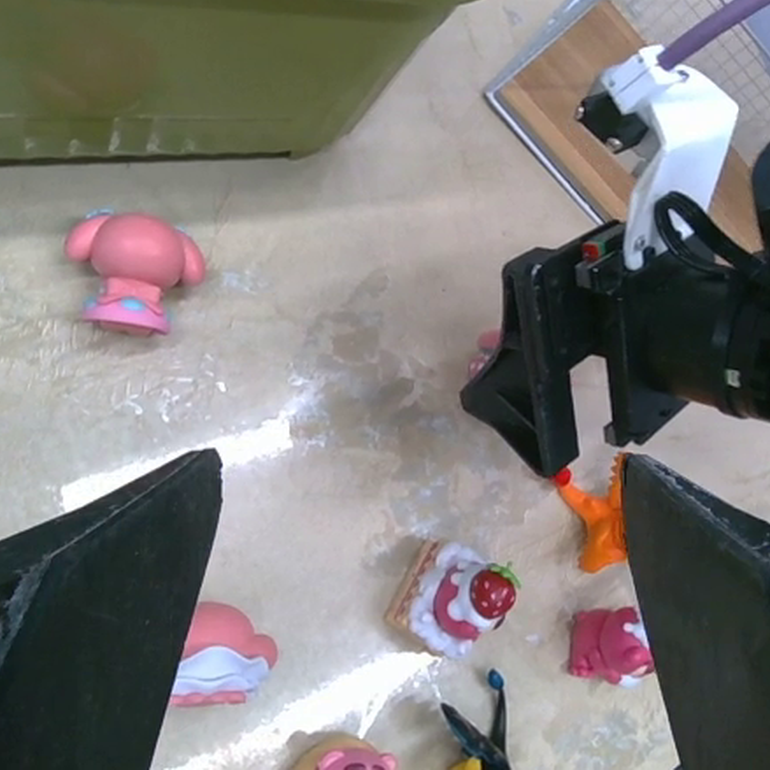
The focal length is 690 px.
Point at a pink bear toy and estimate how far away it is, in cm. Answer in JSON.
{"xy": [141, 256], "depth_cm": 30.4}
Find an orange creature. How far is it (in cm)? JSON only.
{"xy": [606, 541], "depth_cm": 39.4}
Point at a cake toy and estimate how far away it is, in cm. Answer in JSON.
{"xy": [456, 595], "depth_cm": 31.3}
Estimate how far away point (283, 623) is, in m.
0.320
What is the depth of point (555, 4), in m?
0.566
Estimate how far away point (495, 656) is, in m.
0.368
